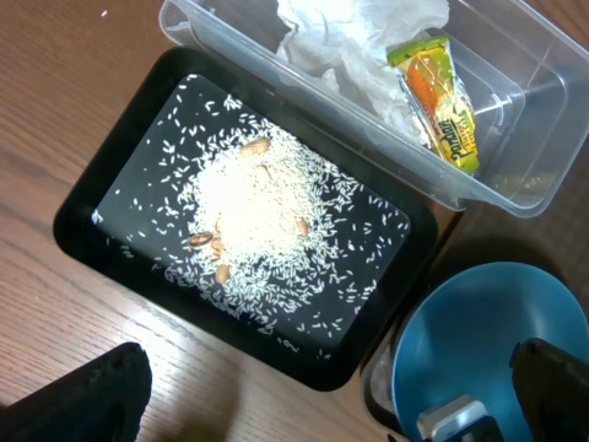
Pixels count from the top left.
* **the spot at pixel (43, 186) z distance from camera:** 348 millimetres
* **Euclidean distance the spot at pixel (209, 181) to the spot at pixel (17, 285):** 181 millimetres
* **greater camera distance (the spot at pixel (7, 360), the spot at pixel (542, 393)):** the spot at pixel (7, 360)
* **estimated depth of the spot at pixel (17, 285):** 352 millimetres
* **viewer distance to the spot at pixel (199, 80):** 349 millimetres
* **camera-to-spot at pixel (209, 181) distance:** 356 millimetres
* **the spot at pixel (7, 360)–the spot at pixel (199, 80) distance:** 288 millimetres
